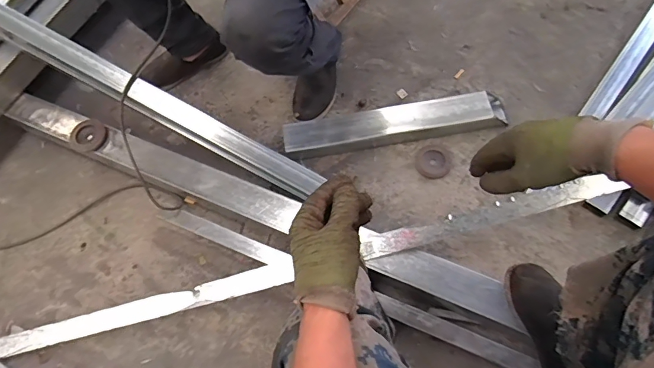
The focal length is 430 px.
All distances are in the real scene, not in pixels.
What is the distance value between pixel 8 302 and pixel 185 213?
1.522 ft

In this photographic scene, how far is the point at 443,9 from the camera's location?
1202mm

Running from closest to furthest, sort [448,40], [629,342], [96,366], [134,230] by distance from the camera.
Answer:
1. [629,342]
2. [96,366]
3. [134,230]
4. [448,40]

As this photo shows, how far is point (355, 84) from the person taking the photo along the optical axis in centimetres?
113.7

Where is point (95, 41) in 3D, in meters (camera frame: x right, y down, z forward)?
(-0.656, -0.403, 1.225)

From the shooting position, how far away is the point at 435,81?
44.23 inches

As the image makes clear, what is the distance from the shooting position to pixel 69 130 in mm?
1069

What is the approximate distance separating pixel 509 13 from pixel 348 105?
52.3 centimetres

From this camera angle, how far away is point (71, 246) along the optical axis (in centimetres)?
103.1

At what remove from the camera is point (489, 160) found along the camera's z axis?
1.730ft

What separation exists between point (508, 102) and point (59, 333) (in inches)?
46.99

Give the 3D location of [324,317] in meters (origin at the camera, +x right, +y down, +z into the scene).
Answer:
(-0.003, 0.126, 0.399)

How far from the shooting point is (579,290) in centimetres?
68.0

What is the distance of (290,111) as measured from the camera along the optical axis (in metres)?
1.111

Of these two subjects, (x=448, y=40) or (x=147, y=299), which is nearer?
(x=147, y=299)

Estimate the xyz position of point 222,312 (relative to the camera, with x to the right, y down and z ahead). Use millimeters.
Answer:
(-235, 287, 944)

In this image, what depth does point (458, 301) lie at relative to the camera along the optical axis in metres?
0.836

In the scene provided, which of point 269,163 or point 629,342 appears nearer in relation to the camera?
point 629,342

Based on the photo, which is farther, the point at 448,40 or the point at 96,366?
the point at 448,40

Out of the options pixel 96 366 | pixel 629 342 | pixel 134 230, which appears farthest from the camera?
pixel 134 230

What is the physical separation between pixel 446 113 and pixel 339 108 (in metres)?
0.269

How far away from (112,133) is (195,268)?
390 mm

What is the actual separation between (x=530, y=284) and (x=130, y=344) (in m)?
0.842
